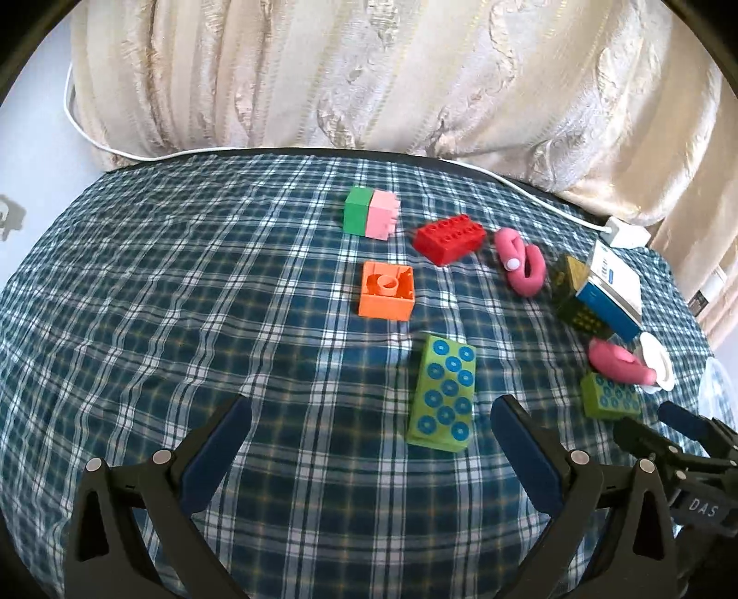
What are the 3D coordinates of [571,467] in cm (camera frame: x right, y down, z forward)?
(5.7, 4.4, 5.6)

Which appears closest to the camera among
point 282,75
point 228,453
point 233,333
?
point 228,453

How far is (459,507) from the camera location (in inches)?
4.24

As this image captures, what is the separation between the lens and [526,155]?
33.2cm

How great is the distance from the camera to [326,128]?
353mm

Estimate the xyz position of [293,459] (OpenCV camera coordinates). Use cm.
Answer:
(-3.6, 6.9, 11.7)

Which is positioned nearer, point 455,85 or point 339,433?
point 339,433

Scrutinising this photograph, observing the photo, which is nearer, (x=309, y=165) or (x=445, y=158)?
(x=309, y=165)

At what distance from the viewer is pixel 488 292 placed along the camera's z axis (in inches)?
8.21

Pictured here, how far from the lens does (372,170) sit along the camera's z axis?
1.090 feet

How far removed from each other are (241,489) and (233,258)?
16.5 cm

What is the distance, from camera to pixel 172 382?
129mm

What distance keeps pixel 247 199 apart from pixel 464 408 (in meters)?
0.271

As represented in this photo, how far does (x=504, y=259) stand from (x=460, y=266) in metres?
0.038

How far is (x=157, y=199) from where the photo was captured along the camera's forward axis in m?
0.254

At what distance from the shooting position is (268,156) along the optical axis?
34.3cm

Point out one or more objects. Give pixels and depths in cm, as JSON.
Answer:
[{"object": "curled pink roll", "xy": [521, 263], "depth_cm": 21.5}, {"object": "checked tablecloth", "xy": [185, 323], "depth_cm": 15.7}, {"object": "red brick", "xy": [450, 238], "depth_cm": 21.1}, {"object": "orange block", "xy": [386, 290], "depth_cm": 16.8}, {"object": "dark green box", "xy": [572, 295], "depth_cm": 18.1}]

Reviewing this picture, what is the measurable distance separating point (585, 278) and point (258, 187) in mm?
323
